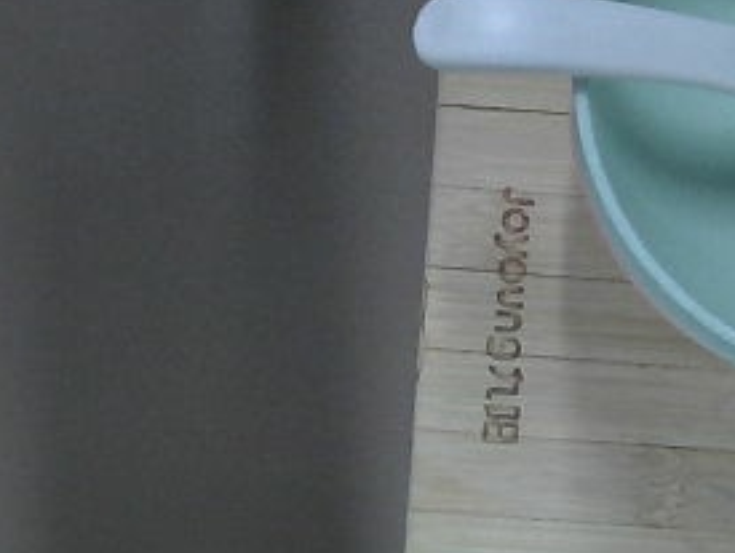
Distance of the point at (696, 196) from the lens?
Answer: 26.2 centimeters
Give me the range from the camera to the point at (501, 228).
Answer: 33.5 centimeters
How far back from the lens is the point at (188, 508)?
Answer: 36.5 centimeters
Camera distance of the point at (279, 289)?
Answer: 36.0 centimeters
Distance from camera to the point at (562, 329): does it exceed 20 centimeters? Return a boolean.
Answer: True
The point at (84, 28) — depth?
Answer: 36.6 centimeters
